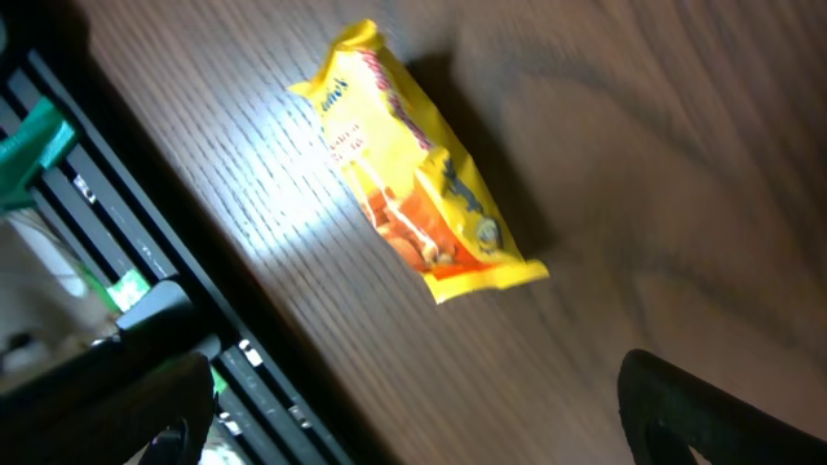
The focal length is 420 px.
Q: Horizontal and vertical move so the jaws point at the yellow snack packet at (403, 160)? In centimeters, please.
A: left 0.3 centimeters / up 3.2 centimeters
Q: What forward advance puts the fingertips level with the yellow snack packet at (403, 160)? In centimeters, please.
A: 7.5 centimeters
